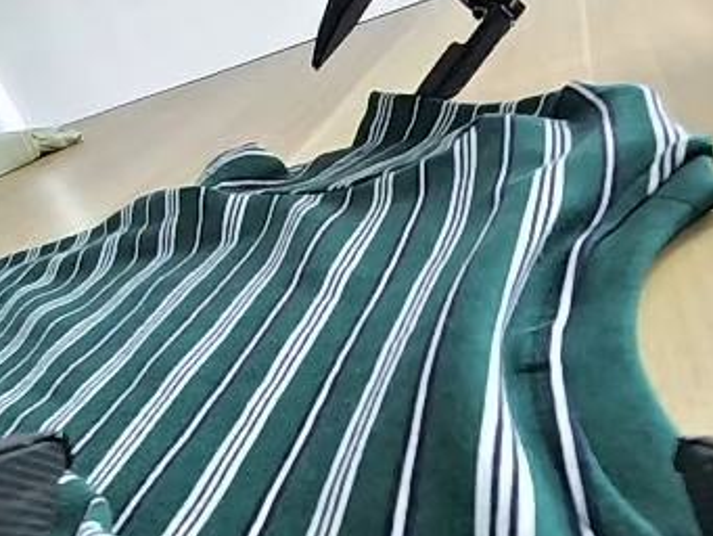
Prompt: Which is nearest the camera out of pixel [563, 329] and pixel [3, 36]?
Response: Pixel [563, 329], by the look of it.

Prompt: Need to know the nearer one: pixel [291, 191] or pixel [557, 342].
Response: Should be pixel [557, 342].

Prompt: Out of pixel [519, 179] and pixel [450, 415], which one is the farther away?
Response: It's pixel [519, 179].

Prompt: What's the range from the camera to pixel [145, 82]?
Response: It's roughly 0.943 metres from the lens.

